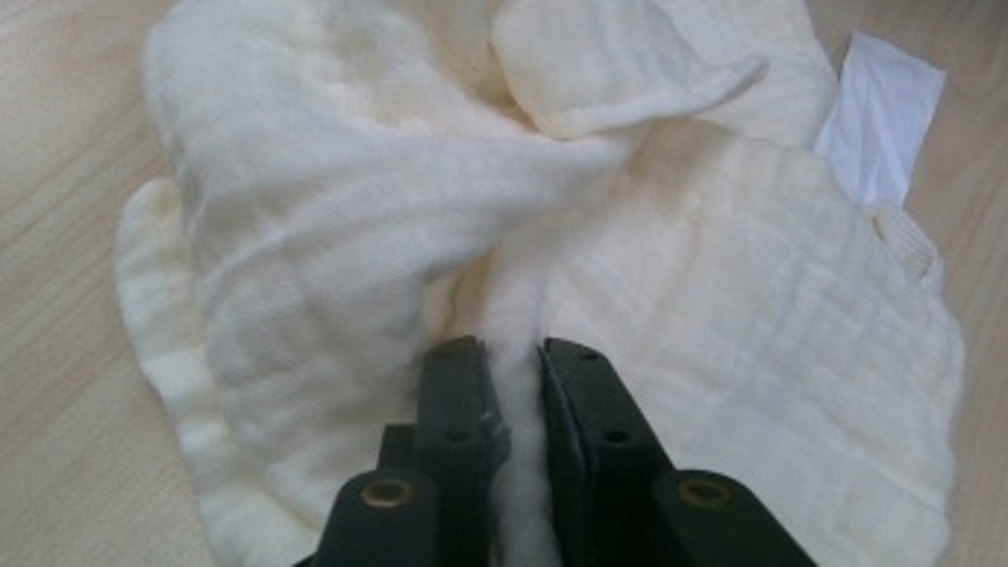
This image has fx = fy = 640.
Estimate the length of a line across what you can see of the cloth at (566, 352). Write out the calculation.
True span: about 14.5 cm
Endpoints: (139, 352), (962, 352)
Span in pixels = 962 - 139 = 823 px
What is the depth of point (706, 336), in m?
0.104
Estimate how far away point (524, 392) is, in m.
0.095
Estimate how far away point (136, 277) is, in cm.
10.6
